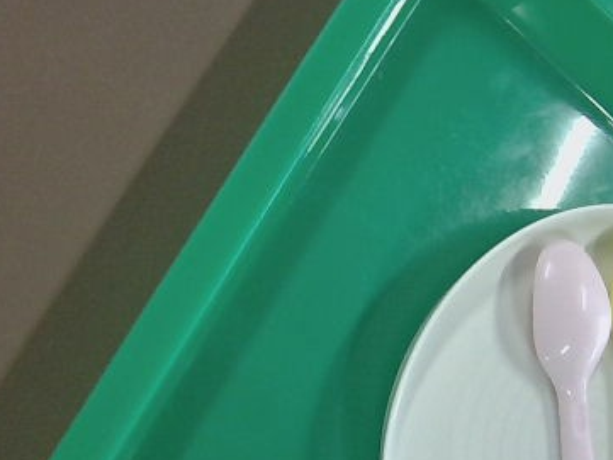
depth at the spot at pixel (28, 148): 25.1cm
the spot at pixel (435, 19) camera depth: 28.6cm
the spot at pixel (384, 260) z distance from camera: 27.6cm
